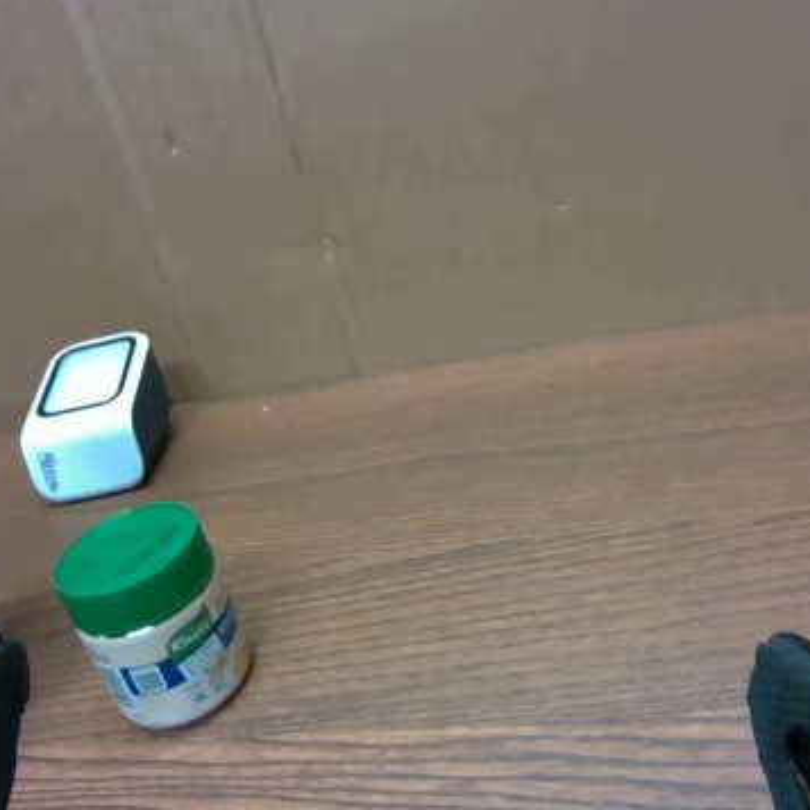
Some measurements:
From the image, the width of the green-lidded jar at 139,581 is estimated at 0.063 m.
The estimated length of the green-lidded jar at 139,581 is 0.100 m.
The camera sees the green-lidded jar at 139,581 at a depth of 0.302 m.
